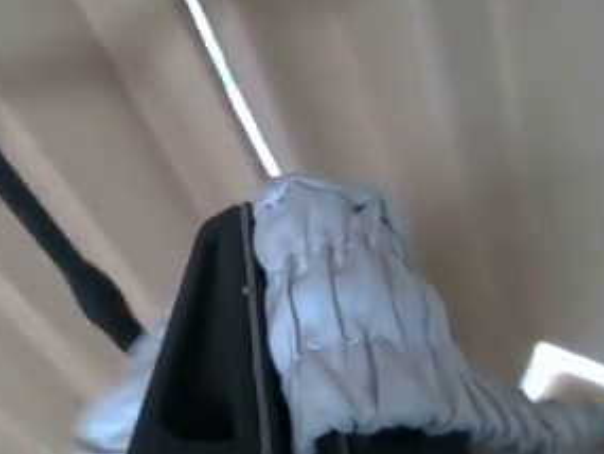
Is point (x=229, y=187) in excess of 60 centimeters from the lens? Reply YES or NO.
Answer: YES.
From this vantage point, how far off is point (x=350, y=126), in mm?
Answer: Its depth is about 789 millimeters.
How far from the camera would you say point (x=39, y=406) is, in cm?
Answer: Point (x=39, y=406) sits about 115.0 centimeters away.
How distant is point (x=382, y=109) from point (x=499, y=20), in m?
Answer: I'd say 0.141 meters.
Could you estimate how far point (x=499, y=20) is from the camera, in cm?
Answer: It's about 71.3 centimeters away.
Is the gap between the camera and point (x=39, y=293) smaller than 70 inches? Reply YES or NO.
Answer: YES.
